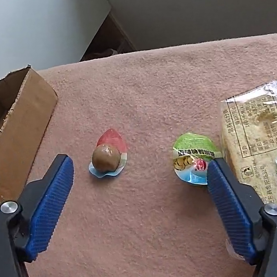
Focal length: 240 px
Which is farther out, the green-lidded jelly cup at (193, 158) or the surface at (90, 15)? Given the green-lidded jelly cup at (193, 158) and the surface at (90, 15), the farther one from the lens is the surface at (90, 15).
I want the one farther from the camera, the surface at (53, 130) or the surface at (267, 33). Of the surface at (53, 130) and the surface at (267, 33), the more distant from the viewpoint is the surface at (267, 33).
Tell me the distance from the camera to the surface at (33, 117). From where the picture was taken, the surface at (33, 117) is about 290 millimeters away.
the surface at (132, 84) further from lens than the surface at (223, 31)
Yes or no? No
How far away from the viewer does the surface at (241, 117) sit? The scene depth at the surface at (241, 117) is 140 millimeters.
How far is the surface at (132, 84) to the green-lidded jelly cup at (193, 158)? The distance from the surface at (132, 84) to the green-lidded jelly cup at (193, 158) is 135 millimeters.
